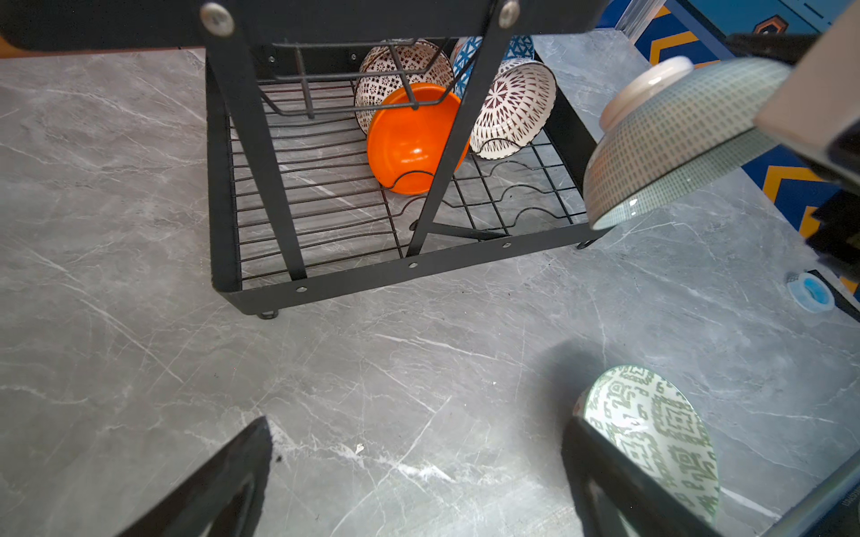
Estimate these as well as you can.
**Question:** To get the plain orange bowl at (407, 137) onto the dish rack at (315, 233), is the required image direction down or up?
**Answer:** Down.

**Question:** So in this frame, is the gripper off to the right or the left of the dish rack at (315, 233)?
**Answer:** Right.

